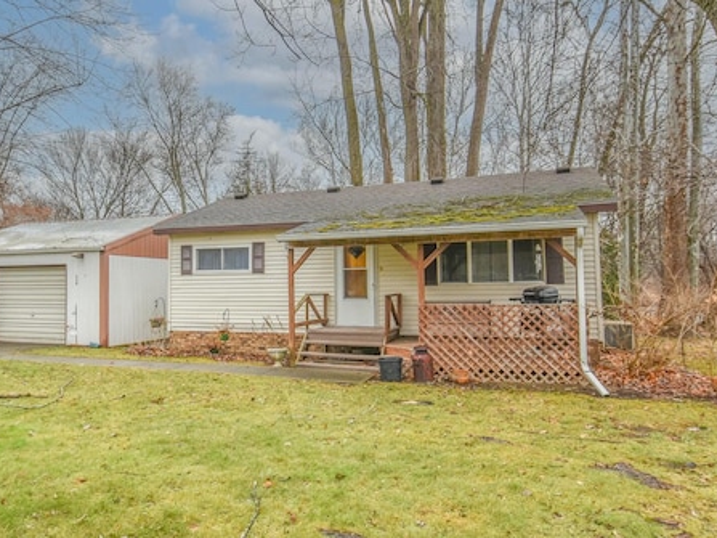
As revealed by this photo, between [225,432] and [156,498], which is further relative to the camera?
[225,432]

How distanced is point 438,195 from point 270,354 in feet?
17.9

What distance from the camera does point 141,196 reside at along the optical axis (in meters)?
29.5

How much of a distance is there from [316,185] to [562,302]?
69.5ft

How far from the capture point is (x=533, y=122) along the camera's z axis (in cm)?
1087

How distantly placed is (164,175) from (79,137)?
5632 millimetres

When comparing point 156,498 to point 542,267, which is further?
point 542,267

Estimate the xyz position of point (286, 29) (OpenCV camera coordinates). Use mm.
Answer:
(-702, -2291, 4902)

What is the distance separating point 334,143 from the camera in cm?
2518

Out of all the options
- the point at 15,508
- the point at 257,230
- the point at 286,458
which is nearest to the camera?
the point at 15,508

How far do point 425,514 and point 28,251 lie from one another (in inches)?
495

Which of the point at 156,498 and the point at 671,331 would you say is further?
the point at 671,331

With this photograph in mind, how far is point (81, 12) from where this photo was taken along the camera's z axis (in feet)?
20.2

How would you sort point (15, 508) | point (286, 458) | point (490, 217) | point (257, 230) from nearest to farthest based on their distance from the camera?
point (15, 508) → point (286, 458) → point (490, 217) → point (257, 230)

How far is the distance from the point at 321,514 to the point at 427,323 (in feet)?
18.4

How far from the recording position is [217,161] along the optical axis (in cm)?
2883

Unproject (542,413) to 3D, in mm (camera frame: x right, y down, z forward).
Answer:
(2177, 1729, 6465)

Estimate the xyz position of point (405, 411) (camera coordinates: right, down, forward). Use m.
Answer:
(0.55, 1.74, 6.40)

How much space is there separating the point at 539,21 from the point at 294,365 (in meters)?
6.76

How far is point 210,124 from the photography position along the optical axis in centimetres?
2849

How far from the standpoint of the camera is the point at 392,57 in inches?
706

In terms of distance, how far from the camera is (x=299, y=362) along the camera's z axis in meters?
9.96

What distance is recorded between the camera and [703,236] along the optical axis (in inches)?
656
